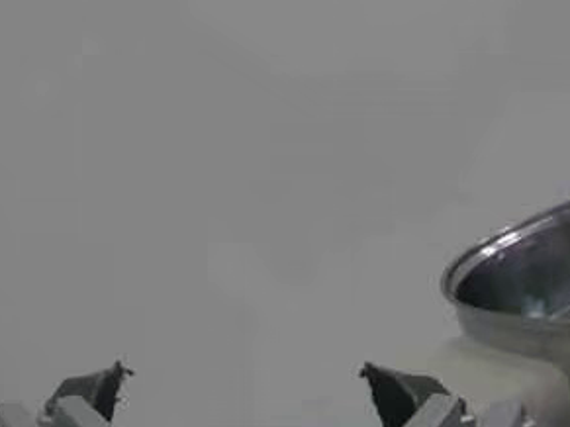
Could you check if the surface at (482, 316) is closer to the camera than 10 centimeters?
no
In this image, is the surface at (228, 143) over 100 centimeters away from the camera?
no
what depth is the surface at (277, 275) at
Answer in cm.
roughly 67.2 centimeters
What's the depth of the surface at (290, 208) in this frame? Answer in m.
roughly 0.665 meters
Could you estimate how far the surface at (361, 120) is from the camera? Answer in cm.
roughly 66.3 centimeters
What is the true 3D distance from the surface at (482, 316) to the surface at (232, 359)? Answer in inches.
roughly 15.1 inches
